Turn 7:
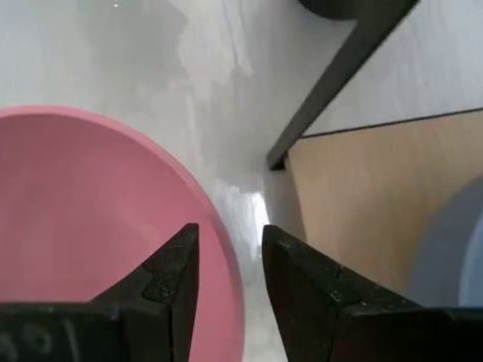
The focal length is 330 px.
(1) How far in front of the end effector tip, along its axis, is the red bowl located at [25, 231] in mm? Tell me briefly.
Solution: The red bowl located at [25, 231]: 75 mm.
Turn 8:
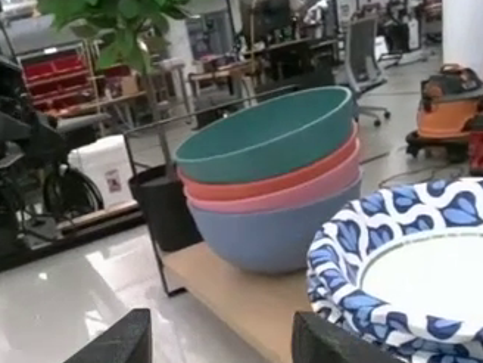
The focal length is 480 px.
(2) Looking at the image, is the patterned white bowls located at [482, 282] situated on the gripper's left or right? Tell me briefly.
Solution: Right!
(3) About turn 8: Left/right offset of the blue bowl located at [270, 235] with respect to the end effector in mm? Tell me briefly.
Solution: It's 64 mm right.
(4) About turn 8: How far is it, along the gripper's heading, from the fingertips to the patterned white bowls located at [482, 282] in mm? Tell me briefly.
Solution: 168 mm or so.
